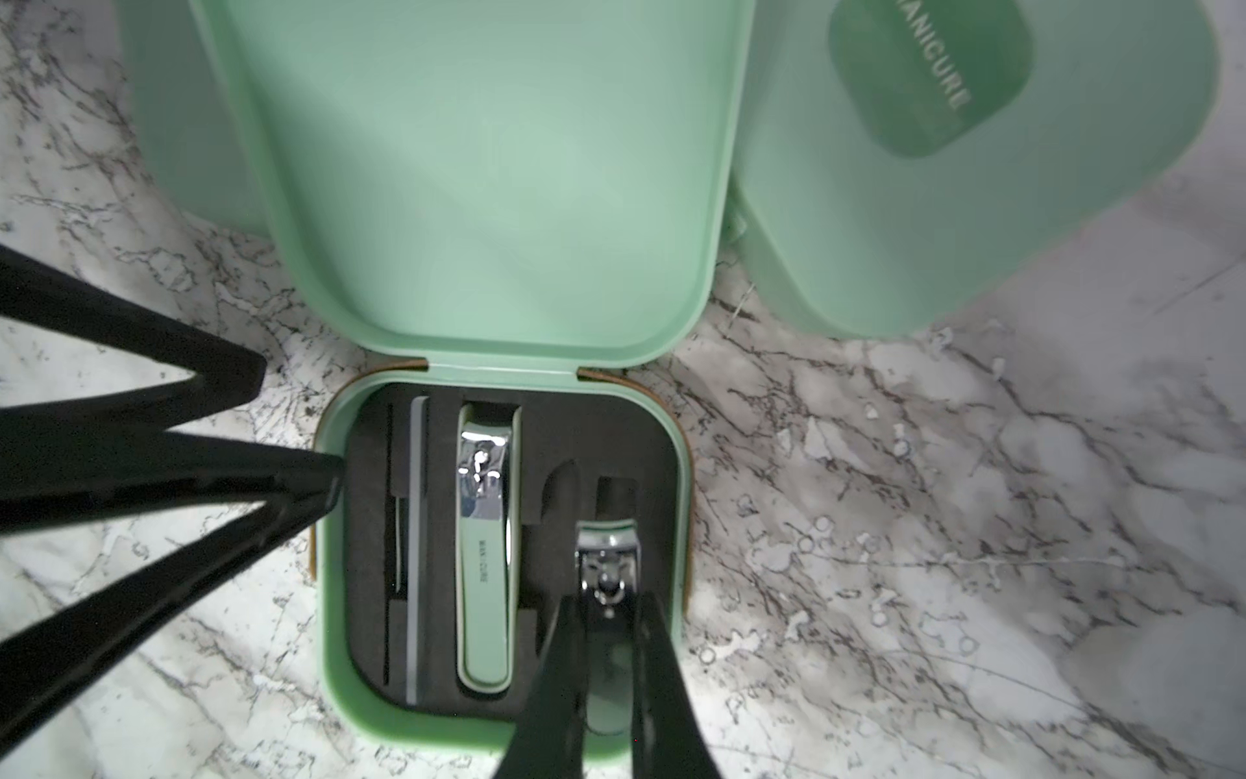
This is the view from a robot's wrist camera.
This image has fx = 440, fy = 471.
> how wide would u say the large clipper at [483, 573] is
0.7in
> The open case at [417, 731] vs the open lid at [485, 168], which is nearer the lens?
The open lid
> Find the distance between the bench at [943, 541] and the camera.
5.5in
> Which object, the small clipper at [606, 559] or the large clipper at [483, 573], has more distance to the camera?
The large clipper
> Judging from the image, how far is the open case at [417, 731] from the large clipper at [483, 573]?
2.1in
